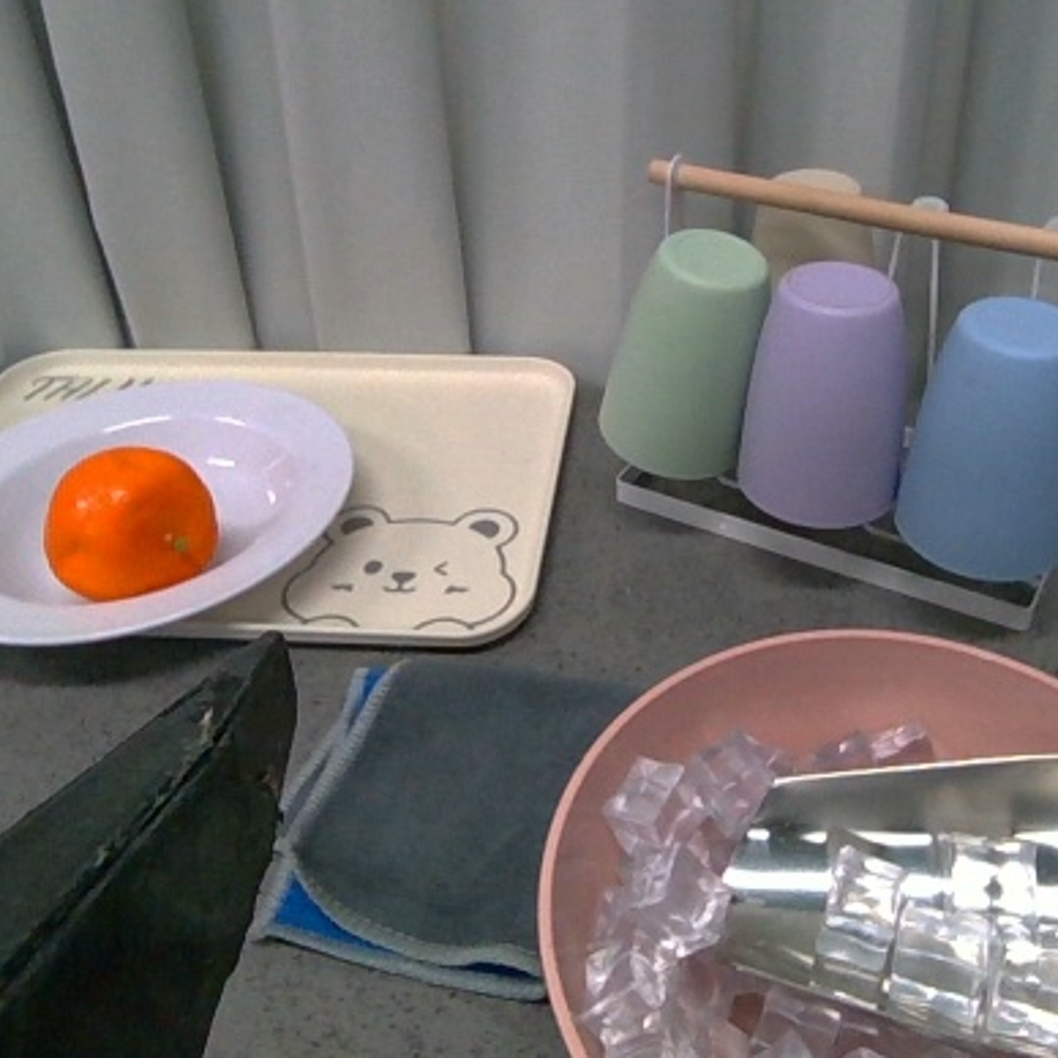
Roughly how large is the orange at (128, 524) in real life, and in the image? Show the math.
True span ≈ 7.3 cm
Opposite edges: (110, 448), (146, 594)
Apparent span = √((146 - 110)² + (594 - 448)²) = 150 px
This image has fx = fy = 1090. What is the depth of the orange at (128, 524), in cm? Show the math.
Depth = focal length · true span / apparent span = 1090 · 7.3 / 150 = 53.0 cm
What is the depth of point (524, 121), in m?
0.650
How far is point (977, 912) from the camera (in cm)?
30.0
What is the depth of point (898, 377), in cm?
48.3
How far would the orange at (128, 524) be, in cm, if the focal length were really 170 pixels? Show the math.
Depth = focal length · true span / apparent span = 170 · 7.3 / 150 = 8.3 cm
